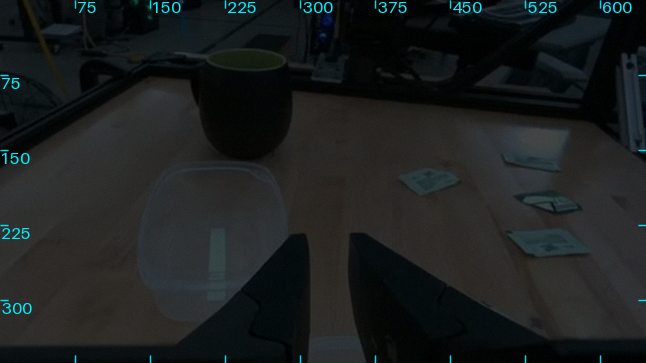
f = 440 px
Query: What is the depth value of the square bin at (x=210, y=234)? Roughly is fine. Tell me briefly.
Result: It's roughly 36 cm from the lens.
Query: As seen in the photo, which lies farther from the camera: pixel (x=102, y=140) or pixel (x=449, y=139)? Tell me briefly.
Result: Pixel (x=449, y=139) sits farther back.
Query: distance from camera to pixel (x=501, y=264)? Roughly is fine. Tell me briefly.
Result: 36 cm from the camera.
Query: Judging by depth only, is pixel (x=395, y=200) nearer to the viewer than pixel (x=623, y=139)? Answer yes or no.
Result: Yes
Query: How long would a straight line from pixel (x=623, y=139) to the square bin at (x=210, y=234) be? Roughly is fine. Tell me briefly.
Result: That's roughly 58 cm.
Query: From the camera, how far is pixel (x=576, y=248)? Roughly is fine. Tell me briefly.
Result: About 39 cm.
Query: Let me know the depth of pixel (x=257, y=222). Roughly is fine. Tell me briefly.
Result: Pixel (x=257, y=222) sits about 38 cm away.
